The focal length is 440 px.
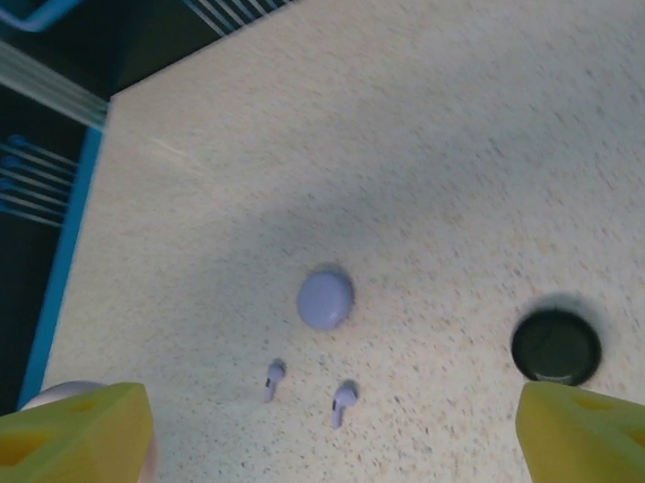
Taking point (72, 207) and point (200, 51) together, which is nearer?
point (200, 51)

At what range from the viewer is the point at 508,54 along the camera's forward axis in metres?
0.351

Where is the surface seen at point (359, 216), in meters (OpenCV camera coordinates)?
(0.033, -0.022, 0.387)

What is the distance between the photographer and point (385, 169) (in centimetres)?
38.5

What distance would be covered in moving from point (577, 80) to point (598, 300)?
16.0cm

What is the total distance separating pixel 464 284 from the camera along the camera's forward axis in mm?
317

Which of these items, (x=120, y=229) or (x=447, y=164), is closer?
(x=447, y=164)

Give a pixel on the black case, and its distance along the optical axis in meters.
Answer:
(555, 347), 0.257 meters

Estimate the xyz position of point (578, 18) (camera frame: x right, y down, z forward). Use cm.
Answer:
(19.3, -16.8, 32.7)

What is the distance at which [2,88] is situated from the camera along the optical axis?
2.213ft

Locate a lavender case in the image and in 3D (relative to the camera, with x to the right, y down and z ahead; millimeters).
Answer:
(327, 298), at (4, 46, 357)

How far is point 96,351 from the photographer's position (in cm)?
55.1

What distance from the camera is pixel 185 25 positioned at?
588 millimetres

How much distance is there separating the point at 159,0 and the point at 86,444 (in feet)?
2.002

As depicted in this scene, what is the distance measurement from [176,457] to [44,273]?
0.433m

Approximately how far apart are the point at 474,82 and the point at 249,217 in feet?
0.823

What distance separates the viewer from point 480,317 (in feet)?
0.997

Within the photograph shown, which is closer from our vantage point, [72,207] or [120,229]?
[120,229]

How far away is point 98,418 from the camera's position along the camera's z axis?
7.5 centimetres
